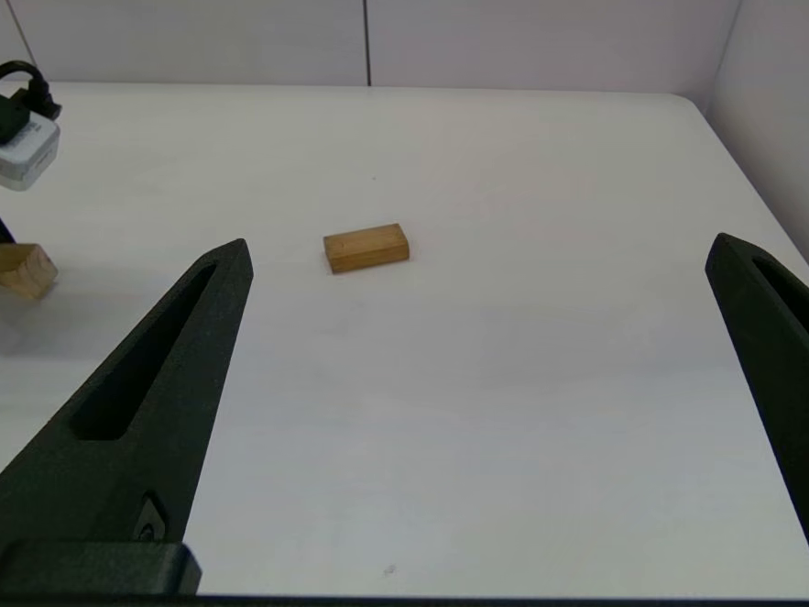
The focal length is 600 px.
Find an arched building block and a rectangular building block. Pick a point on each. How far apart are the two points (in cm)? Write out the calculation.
Arched building block: pixel (7, 267), depth ≈ 40.7 cm
Rectangular building block: pixel (366, 248), depth ≈ 44.6 cm
Gap in the image plane ≈ 25.4 cm
Depth gap = 44.6 - 40.7 = 3.9 cm
Straight-line distance = sqrt(gap in the image plane^2 + depth gap^2) = sqrt(25.4^2 + 3.9^2) = 25.7 cm
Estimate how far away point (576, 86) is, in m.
0.661
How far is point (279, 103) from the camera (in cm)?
66.3
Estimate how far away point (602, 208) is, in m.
0.514
